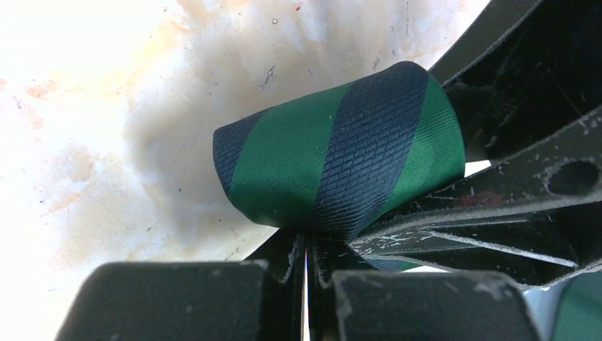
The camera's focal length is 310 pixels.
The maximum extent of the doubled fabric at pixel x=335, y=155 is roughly 3 inches.
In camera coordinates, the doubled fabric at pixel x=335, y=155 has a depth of 3 inches.
